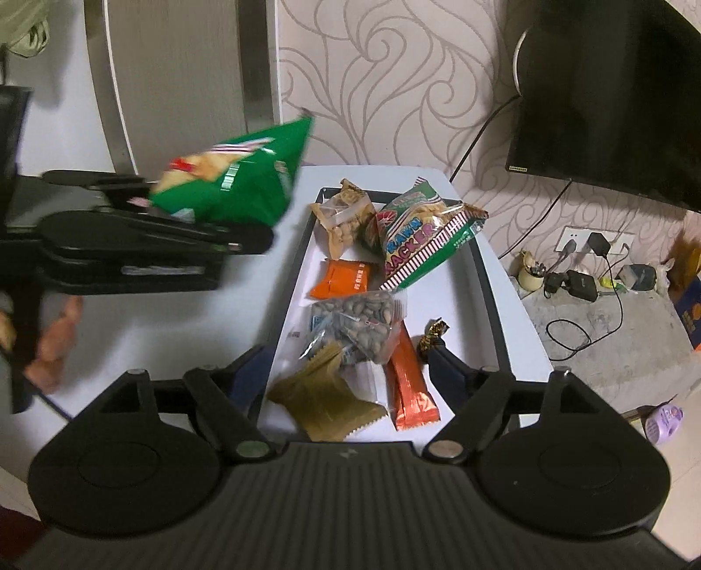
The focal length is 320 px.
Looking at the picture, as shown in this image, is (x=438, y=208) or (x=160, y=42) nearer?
(x=438, y=208)

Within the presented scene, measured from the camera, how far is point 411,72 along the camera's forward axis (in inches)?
20.59

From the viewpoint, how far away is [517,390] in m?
0.082

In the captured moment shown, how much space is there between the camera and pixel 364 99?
0.562 m

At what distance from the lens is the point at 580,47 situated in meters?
0.373

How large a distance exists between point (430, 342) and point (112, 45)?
0.731 meters

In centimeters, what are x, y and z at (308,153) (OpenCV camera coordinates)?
(-8.0, -25.1, 63.8)

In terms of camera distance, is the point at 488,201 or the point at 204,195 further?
the point at 488,201

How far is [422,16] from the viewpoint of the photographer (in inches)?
17.45

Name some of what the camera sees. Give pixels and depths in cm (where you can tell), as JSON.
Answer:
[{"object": "concrete ledge", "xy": [613, 324], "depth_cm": 72.6}, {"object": "orange bar", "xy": [410, 386], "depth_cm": 23.0}, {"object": "white table", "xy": [153, 333], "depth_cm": 27.2}, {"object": "dark-rimmed tray", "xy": [483, 280], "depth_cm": 28.2}, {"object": "dark TV", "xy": [613, 96]}, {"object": "clear nut bag", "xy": [345, 219]}]

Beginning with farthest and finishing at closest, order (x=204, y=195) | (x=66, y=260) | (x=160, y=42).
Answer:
1. (x=160, y=42)
2. (x=204, y=195)
3. (x=66, y=260)

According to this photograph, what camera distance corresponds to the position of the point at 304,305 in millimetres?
287

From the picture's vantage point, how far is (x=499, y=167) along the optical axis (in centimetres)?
65.1

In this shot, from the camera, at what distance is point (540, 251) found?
2.680 ft

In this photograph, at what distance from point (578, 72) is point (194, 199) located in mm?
665

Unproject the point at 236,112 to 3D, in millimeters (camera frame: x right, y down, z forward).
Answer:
(-203, -298, 523)

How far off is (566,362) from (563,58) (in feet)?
2.225

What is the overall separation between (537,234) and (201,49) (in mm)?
888
